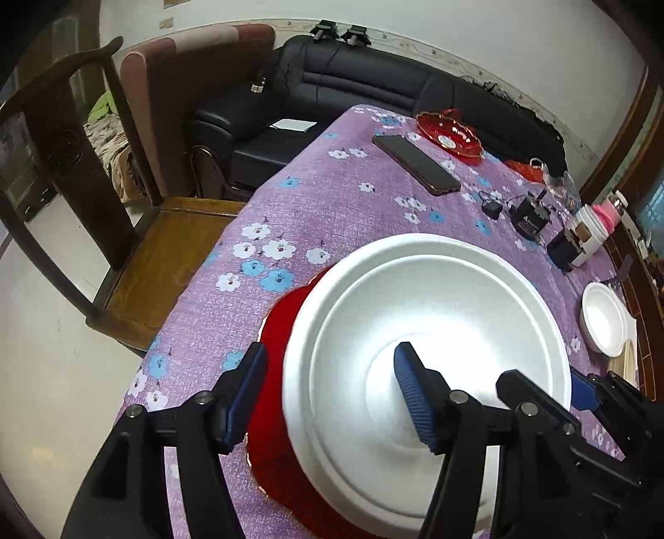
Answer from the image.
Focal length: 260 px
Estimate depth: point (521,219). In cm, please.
Its depth is about 32.6 cm.
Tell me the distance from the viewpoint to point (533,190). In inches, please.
Point (533,190) sits about 17.6 in away.
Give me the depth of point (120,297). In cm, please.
Looks like 42.9 cm.
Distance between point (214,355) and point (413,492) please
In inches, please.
Estimated: 6.0 in.
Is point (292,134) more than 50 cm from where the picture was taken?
yes
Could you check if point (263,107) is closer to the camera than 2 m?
yes
